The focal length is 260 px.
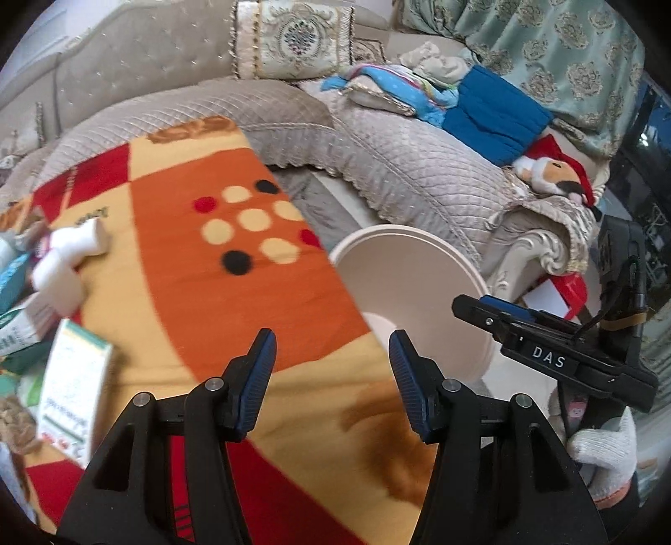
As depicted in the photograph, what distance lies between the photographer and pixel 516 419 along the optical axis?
55mm

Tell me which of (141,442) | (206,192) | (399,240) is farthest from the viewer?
(399,240)

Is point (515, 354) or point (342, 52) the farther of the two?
point (342, 52)

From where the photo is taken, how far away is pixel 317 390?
0.169m

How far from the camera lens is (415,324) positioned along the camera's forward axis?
524 mm

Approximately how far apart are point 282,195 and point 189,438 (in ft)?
0.913

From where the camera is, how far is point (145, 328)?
0.557ft

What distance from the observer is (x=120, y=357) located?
149 millimetres

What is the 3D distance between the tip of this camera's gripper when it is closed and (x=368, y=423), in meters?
0.082

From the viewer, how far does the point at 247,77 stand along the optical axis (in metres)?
1.004

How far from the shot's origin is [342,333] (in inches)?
7.92

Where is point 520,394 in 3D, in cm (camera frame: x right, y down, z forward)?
(6.6, 4.2, 6.5)

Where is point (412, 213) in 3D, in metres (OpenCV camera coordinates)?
(0.263, -0.195, 0.794)

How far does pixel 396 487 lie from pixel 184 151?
48.2 cm

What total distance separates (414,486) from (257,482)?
0.110 meters

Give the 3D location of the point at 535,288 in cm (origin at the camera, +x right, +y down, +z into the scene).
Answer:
(75.1, 5.4, 73.3)

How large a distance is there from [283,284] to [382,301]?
35.5 cm

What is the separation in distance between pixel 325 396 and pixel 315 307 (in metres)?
0.074

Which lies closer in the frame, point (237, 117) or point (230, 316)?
point (230, 316)

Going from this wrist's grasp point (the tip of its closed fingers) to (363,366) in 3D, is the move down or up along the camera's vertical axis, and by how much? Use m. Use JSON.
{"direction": "down", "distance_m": 0.035}

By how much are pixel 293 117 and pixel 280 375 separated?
1048 mm

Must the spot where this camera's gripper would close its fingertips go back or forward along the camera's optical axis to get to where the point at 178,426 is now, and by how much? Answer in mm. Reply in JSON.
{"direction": "back", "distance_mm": 68}

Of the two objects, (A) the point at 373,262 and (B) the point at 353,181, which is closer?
(A) the point at 373,262

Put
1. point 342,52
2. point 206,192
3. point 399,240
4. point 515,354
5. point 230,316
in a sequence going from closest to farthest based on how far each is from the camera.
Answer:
1. point 515,354
2. point 230,316
3. point 206,192
4. point 399,240
5. point 342,52

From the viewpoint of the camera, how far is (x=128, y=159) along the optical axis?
0.304 meters

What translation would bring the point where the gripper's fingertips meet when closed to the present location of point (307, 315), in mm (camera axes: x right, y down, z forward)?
(-19, -1, 74)

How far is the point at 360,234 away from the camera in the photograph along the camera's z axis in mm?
364
